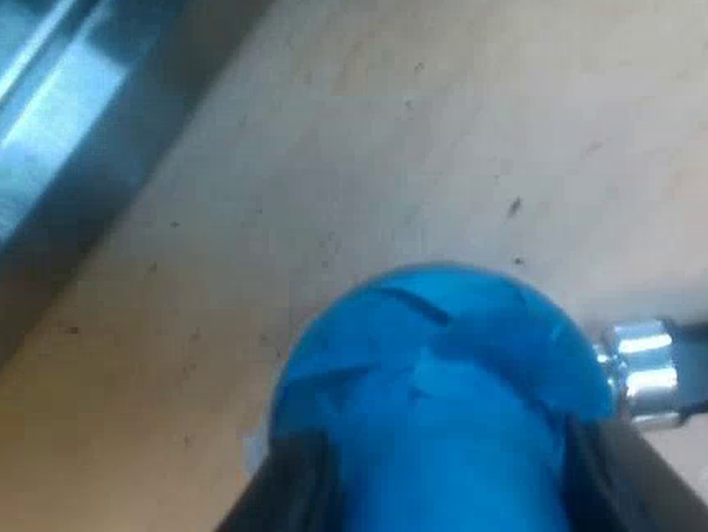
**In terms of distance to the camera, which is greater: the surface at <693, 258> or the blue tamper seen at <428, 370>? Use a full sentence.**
Comparing how far the surface at <693, 258> and the blue tamper seen at <428, 370> are from the camera, the farther is the surface at <693, 258>.

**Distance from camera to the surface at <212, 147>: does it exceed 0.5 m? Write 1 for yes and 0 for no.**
0

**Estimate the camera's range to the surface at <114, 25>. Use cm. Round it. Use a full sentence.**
The distance from the camera to the surface at <114, 25> is 19 cm.

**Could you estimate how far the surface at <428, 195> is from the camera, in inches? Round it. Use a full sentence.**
The distance from the camera to the surface at <428, 195> is 10 in.

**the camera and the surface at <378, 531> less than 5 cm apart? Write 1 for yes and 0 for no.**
0

